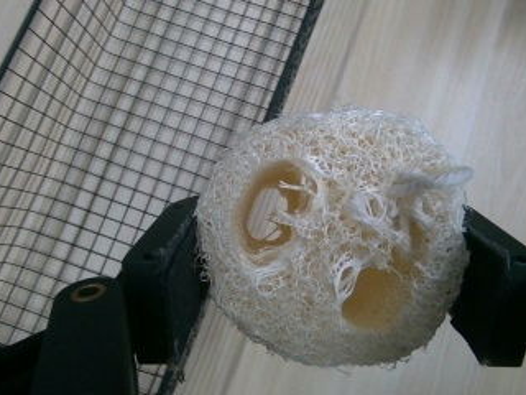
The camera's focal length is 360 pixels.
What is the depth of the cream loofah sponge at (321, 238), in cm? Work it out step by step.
Physical size ≈ 5.9 cm
Endpoints: (199, 238), (462, 238)
Size in pixels = 462 − 199 = 263 px
Distance = focal length × physical size / size in pixels = 360 × 5.9 / 263 = 8.1 cm
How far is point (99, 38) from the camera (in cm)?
27.3
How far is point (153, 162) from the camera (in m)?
0.27
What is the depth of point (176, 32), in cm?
27.8
